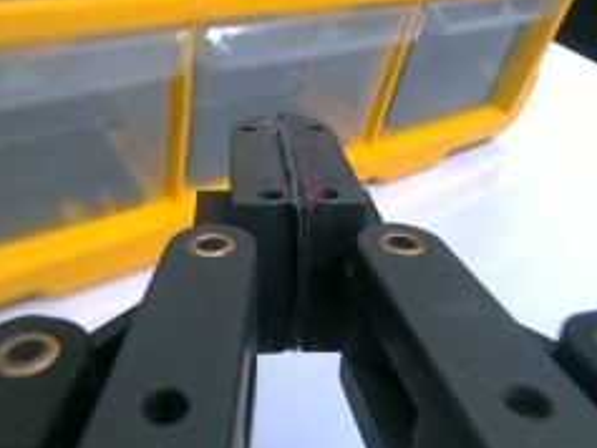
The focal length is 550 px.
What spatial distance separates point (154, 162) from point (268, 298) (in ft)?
0.46

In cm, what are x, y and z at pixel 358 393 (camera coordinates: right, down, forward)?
(0.9, 2.6, 8.7)

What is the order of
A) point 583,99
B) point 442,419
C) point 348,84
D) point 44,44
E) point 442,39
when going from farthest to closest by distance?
point 583,99
point 442,39
point 348,84
point 44,44
point 442,419

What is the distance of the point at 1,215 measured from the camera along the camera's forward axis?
0.19 meters

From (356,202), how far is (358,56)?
183 millimetres

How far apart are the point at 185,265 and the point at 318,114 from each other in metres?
0.20

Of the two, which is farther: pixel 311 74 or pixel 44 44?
pixel 311 74

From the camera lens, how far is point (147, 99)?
196mm

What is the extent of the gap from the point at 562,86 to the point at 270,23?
0.37 m

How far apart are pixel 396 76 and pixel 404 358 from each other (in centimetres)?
23.4

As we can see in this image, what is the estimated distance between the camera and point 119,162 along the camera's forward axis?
20.8 centimetres

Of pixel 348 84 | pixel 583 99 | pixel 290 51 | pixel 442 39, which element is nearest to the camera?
pixel 290 51

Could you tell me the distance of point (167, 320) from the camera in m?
0.06

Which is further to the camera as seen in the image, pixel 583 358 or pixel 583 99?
pixel 583 99

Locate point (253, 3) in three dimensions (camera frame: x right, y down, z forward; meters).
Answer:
(-0.017, -0.080, 0.193)

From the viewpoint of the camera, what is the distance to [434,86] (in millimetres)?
315

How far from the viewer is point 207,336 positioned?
0.205ft

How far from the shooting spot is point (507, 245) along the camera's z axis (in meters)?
0.31

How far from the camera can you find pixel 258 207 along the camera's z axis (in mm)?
90

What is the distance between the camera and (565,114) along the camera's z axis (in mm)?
447

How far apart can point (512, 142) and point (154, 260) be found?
0.28m

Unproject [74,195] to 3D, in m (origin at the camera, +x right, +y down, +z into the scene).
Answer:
(-0.087, -0.011, 0.204)

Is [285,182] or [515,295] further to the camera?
[515,295]
